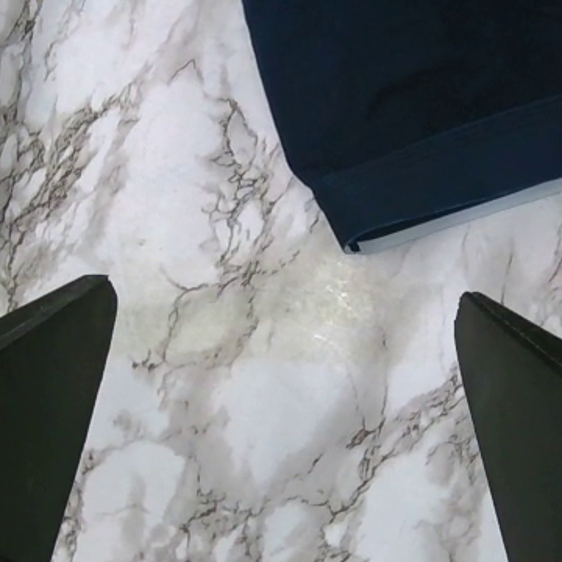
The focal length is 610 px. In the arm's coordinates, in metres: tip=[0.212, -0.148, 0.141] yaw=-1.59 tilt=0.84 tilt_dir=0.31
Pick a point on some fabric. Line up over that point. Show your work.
Fabric: pixel (483, 25)
Going straight down, the gripper lands at: (383, 250)
Gap right in the picture ≈ 0.041 m
Gap up in the picture ≈ 0.090 m
Picture right, in the arm's axes = (cos(yaw), sin(yaw)) = (cos(-1.59), sin(-1.59)) = (-0.019, -1.000)
Picture up, in the arm's axes = (-sin(yaw), cos(yaw)) = (1.000, -0.019)
Move = gap right × picture right + gap up × picture up = 0.041 × (-0.019, -1.000) + 0.090 × (1.000, -0.019) = (0.089, -0.043) m
New position = tip + move = (0.212, -0.148) + (0.089, -0.043) = (0.301, -0.191) m
Distance to move = √(0.089² + (-0.043)²) = 0.099 m
Already lined up (within 0.02 m)? 0.099 ≥ 0.02, so no
